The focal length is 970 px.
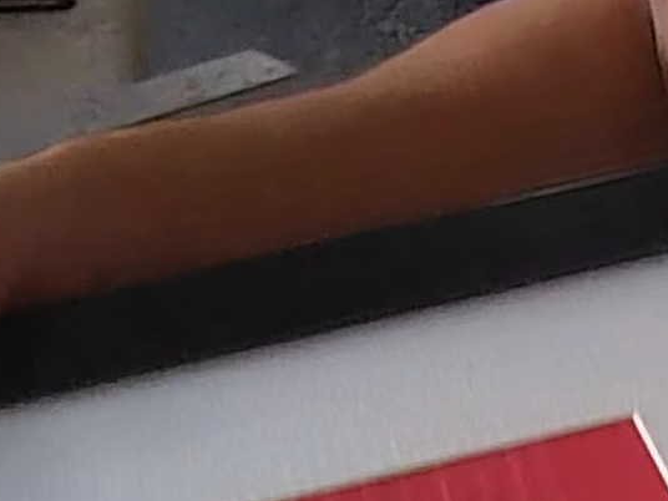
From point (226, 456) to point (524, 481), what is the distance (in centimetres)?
5.4

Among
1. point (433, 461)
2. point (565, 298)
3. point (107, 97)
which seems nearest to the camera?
point (433, 461)

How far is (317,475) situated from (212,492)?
0.019m

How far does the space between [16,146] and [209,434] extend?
59.3cm

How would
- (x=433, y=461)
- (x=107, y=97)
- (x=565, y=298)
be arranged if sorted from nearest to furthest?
(x=433, y=461)
(x=565, y=298)
(x=107, y=97)

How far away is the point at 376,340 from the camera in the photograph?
190 millimetres

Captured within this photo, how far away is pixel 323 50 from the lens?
2077 millimetres

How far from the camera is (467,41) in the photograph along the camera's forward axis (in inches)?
11.78

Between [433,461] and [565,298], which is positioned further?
[565,298]

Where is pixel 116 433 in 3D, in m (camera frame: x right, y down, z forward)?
(-0.041, 0.034, 0.179)

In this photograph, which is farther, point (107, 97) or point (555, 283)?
point (107, 97)

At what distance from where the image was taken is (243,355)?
0.621 ft

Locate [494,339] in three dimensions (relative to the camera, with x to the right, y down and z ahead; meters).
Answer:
(0.031, 0.017, 0.190)

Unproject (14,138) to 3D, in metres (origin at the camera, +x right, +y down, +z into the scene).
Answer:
(-0.237, -0.082, 0.721)

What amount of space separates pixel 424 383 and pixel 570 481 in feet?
0.105

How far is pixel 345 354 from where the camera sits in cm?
18.9

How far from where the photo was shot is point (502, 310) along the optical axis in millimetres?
194

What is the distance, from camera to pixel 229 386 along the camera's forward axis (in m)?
0.185

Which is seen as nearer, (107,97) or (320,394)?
(320,394)

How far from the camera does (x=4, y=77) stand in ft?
2.494

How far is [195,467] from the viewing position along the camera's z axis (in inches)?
6.87

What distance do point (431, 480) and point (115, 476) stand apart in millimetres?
57

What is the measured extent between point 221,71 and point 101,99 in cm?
9.4
